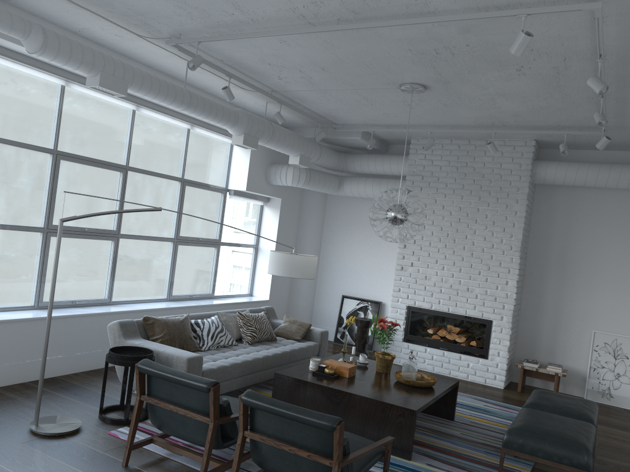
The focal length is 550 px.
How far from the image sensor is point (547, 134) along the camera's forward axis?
6661 mm

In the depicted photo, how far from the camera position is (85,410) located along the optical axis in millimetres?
4438

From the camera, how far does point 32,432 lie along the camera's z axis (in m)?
3.90

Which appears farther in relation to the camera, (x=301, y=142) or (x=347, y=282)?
(x=347, y=282)

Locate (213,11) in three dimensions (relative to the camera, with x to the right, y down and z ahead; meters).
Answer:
(-0.76, -1.69, 4.11)

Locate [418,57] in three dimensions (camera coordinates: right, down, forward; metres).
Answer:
(0.86, -1.49, 4.53)

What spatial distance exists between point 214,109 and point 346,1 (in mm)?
2477

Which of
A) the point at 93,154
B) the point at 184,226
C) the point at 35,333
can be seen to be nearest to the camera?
the point at 35,333

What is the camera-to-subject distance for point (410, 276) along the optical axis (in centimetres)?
766

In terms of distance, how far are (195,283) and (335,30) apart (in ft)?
80.3

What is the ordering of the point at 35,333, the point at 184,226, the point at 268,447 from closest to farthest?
the point at 268,447 < the point at 35,333 < the point at 184,226

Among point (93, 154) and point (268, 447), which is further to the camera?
point (93, 154)

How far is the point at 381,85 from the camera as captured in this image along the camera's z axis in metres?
5.45

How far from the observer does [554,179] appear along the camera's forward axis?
6975mm

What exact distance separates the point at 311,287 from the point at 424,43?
17.6 ft

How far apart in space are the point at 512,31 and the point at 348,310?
5559 millimetres

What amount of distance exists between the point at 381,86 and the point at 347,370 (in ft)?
9.21

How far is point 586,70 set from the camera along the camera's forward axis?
14.3ft

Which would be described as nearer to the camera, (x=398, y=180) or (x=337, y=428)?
(x=337, y=428)

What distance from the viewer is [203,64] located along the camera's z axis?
549 cm

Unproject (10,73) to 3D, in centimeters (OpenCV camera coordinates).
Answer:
(-1000, -534, 1790)

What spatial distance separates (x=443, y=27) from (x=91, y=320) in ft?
14.1

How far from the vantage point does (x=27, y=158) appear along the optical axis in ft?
60.4
